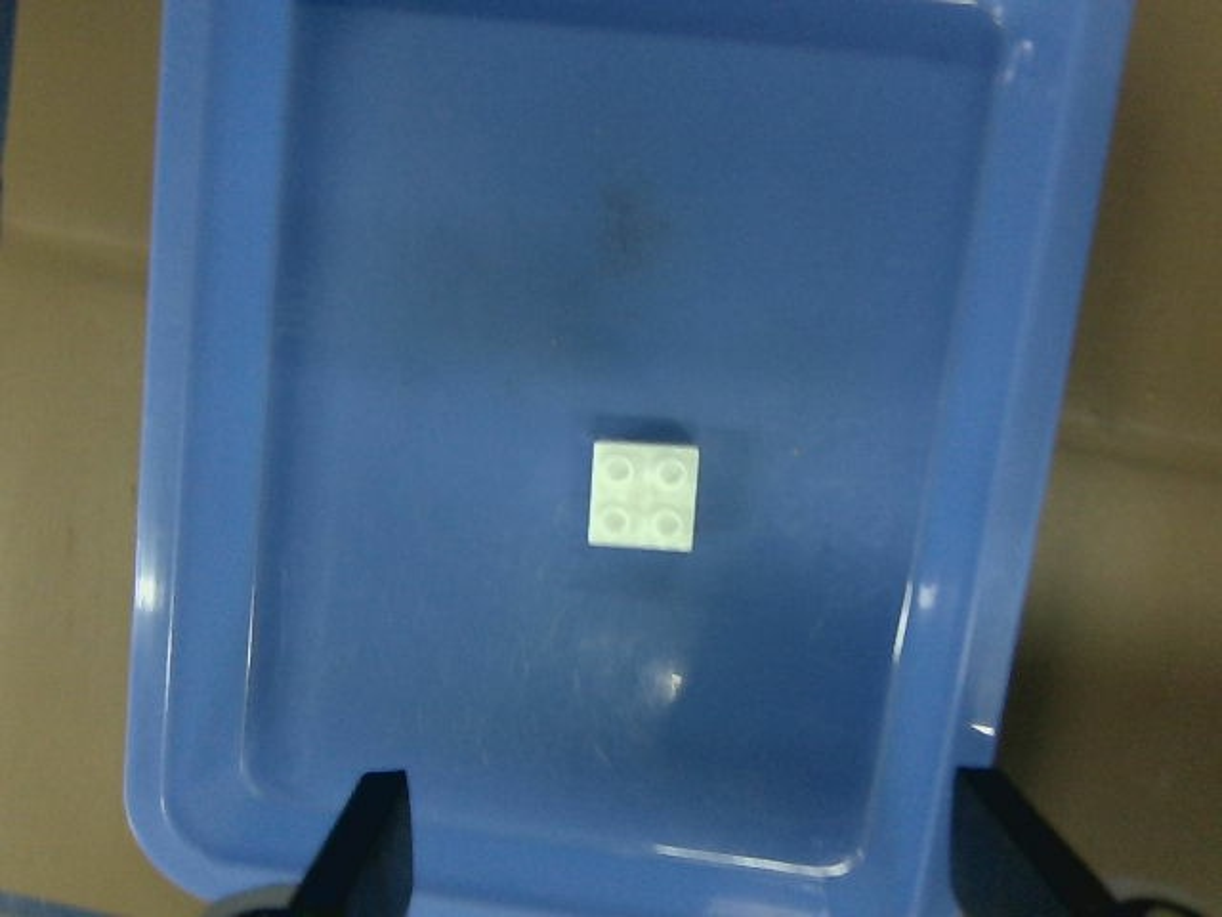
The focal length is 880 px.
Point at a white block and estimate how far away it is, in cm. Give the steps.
Pixel: (642, 482)
Edge pixels: (590, 492), (695, 499)
Apparent size = √((695 - 590)² + (499 - 492)²) = 105 px
Physical size ≈ 3.3 cm
Depth = focal length · physical size / apparent size = 880 · 3.3 / 105 = 27.7 cm
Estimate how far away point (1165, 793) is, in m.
0.300
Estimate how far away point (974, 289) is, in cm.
27.8
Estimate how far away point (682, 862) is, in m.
0.302
